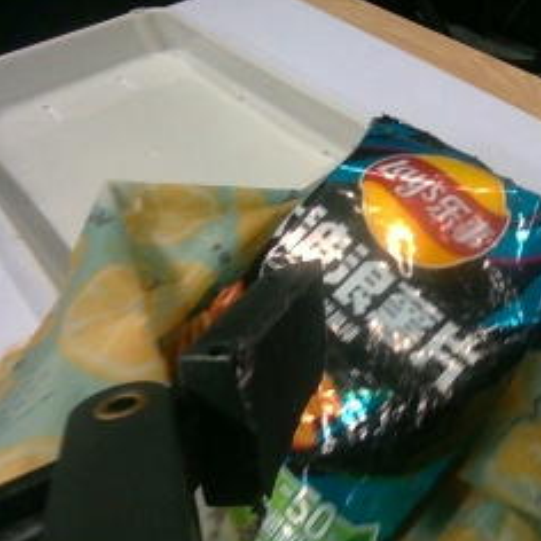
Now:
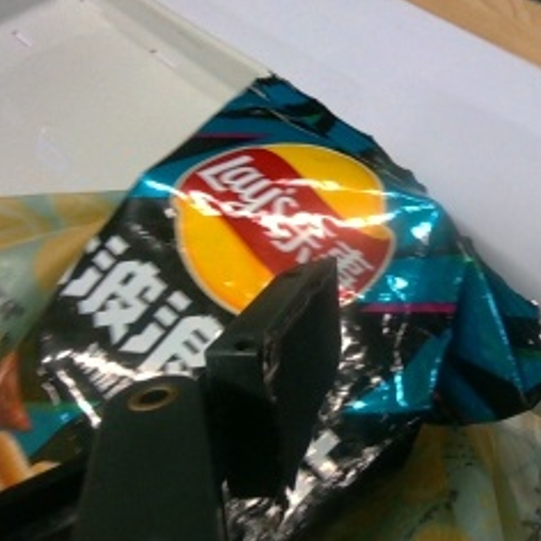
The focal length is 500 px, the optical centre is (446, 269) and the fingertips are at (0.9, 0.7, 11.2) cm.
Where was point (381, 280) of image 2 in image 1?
[501, 242]
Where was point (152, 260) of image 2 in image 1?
[344, 222]
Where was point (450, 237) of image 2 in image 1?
out of view
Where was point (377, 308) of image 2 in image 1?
[497, 260]
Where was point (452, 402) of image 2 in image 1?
out of view
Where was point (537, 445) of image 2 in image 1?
out of view
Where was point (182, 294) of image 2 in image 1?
[364, 246]
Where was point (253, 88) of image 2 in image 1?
[376, 122]
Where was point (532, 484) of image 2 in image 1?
out of view
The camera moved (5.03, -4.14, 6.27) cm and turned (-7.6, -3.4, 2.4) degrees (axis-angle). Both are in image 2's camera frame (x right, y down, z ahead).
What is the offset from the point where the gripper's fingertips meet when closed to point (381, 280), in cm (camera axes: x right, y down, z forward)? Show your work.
Same point in image 1: (501, 242)
Lens distortion: small
With the camera's turn undone = (501, 242) rotated by (7.6, 3.4, -2.4) degrees = (530, 171)
Disparity in x = 530 − 381 = 149 px
Pixels from centre = 530 − 446 = 84 px
Depth = (focal length × move right − pixels from centre × move ahead) ÷ disparity = (500 × 5.03 − 84 × 6.27) ÷ 149 = (2515 − 526.68) ÷ 149 = 1988.32 ÷ 149 = 13.3 cm
Right of the camera = (x − centre x) × depth ÷ focal length = (381 − 446) × 13.3 ÷ 500 = -1.7 cm
Down from the camera = (y − centre y) × depth ÷ focal length = (280 − 269) × 13.3 ÷ 500 = 0.3 cm
From the fingertips = (right, down, depth) − fingertips = (-1.7, 0.3, 13.3) − (0.9, 0.7, 11.2) = (-2.6, -0.4, 2.1) cm
Would the fingertips close on that exact spot? no
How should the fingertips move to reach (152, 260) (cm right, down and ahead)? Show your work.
Same point in image 1: (344, 222)
Lens distortion: small
With the camera's turn undone = (344, 222) rotated by (7.6, 3.4, -2.4) degrees = (370, 158)
Disparity in x = 370 − 152 = 218 px
Pixels from centre = 370 − 446 = -76 px
Depth = (focal length × move right − pixels from centre × move ahead) ÷ disparity = (500 × 5.03 − (-76) × 6.27) ÷ 218 = (2515 − (-476.52)) ÷ 218 = 2991.52 ÷ 218 = 13.7 cm
Right of the camera = (x − centre x) × depth ÷ focal length = (152 − 446) × 13.7 ÷ 500 = -8.1 cm
Down from the camera = (y − centre y) × depth ÷ focal length = (260 − 269) × 13.7 ÷ 500 = -0.2 cm
From the fingertips = (right, down, depth) − fingertips = (-8.1, -0.2, 13.7) − (0.9, 0.7, 11.2) = (-9.0, -0.9, 2.5) cm
Would the fingertips close on that exact spot? no
